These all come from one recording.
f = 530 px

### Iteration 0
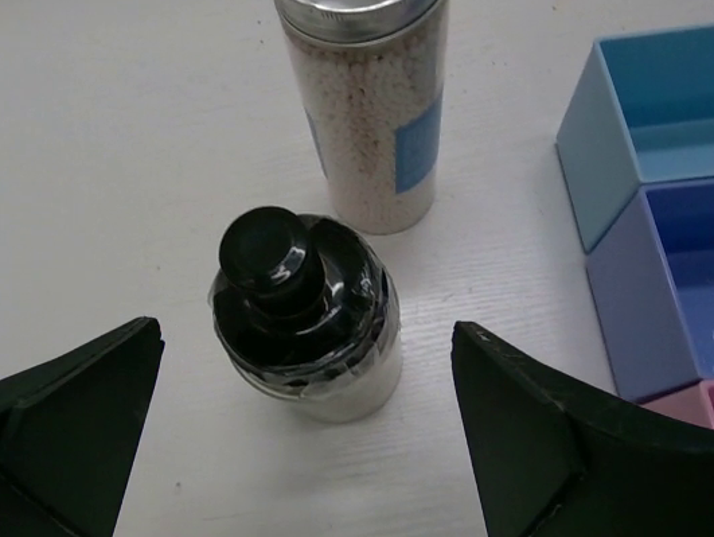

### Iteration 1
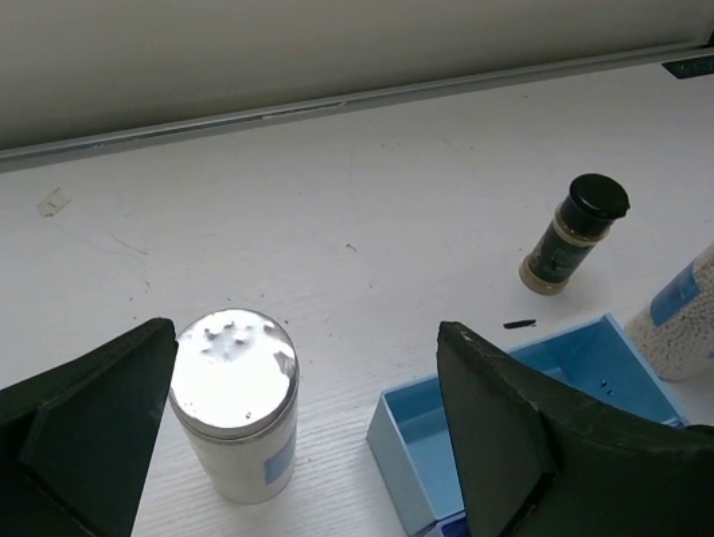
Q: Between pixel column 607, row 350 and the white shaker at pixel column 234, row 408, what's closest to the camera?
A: The white shaker at pixel column 234, row 408.
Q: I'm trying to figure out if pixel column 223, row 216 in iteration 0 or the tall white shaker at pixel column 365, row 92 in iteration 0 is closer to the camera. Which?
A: The tall white shaker at pixel column 365, row 92 in iteration 0.
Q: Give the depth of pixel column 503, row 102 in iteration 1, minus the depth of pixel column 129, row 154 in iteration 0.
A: 27.1 cm.
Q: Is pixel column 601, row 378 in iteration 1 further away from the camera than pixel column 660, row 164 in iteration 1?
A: Nope.
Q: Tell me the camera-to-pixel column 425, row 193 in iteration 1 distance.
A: 50.6 cm.
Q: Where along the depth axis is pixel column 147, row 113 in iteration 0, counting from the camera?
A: 33.8 cm.
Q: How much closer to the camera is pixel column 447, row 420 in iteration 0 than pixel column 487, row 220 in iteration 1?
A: 24.3 cm.
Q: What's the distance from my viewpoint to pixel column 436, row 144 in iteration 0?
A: 24.5 cm.
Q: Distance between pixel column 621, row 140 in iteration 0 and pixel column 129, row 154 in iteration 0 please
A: 27.4 cm.
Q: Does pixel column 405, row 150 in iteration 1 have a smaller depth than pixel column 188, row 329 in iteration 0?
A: Nope.
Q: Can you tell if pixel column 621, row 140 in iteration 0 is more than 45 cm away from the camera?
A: Nope.
